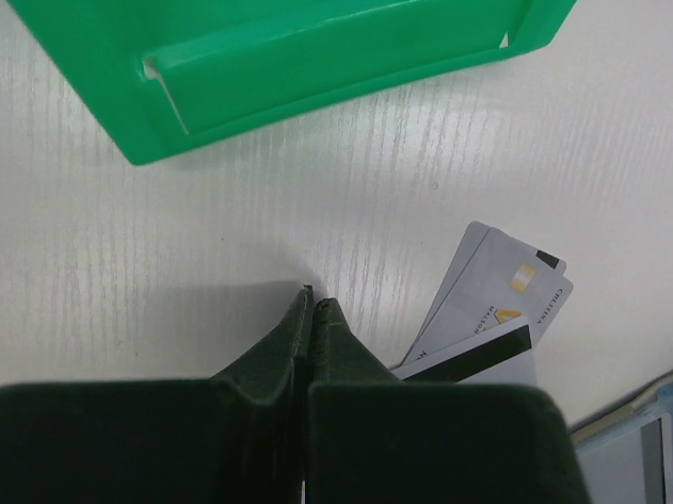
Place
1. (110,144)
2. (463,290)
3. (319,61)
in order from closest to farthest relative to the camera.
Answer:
1. (319,61)
2. (110,144)
3. (463,290)

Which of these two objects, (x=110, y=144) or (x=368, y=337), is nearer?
(x=110, y=144)

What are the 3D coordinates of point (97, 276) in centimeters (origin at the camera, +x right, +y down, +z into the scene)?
(-7.6, 0.8, 13.2)

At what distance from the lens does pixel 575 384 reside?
197 mm

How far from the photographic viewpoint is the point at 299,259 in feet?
0.485

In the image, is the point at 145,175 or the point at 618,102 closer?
the point at 145,175

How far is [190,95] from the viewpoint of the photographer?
9.1 cm

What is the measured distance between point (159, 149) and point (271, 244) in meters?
0.053

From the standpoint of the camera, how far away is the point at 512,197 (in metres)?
0.164

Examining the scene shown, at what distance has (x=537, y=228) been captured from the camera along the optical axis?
0.170 metres

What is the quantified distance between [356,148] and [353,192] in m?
0.015

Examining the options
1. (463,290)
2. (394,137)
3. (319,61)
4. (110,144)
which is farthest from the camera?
(463,290)

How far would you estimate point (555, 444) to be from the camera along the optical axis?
0.031m

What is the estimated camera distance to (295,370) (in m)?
0.084

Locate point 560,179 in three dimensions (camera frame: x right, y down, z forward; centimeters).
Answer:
(9.1, -2.9, 16.7)

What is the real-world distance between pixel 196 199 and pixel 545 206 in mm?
134

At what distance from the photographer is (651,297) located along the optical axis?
0.196m

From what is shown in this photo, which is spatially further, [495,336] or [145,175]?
[495,336]

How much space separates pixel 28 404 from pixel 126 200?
0.355 ft

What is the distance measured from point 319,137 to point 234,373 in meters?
0.086

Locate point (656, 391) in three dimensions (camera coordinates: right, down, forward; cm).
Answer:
(16.2, 7.1, 20.7)

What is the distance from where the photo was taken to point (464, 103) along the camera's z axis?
149mm

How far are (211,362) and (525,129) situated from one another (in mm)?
145
